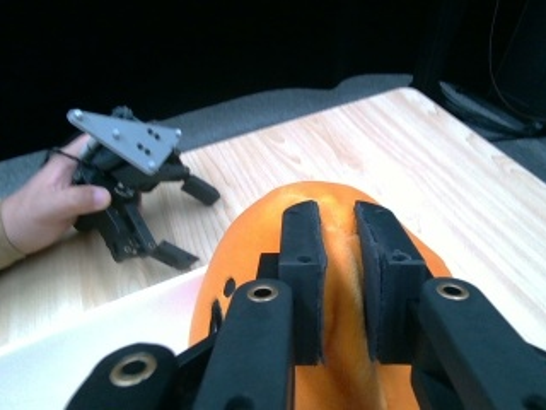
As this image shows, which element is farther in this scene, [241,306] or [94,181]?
[94,181]

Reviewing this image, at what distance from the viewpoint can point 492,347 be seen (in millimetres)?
53

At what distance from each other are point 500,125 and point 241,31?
1.105 meters

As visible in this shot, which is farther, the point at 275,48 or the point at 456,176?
the point at 275,48

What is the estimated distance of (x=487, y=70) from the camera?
4.637 ft

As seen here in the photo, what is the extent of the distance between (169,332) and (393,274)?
6.76 inches

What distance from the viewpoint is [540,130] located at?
1.417 meters

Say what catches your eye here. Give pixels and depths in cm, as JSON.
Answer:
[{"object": "orange toy", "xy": [338, 282], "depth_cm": 8.9}]

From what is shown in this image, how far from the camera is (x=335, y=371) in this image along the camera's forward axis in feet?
0.281

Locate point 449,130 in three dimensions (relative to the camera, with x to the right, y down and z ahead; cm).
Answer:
(24.4, -10.3, 49.3)

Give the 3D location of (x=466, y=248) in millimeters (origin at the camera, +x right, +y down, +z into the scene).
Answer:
(198, 44, 362)

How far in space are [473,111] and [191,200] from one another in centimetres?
148.6

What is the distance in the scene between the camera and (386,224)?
92 mm

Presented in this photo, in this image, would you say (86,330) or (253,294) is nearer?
(253,294)

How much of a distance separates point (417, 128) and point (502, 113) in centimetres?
127.0

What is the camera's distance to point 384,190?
42.5 centimetres

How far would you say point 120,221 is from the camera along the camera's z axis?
0.335 meters

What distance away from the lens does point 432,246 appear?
1.204 ft
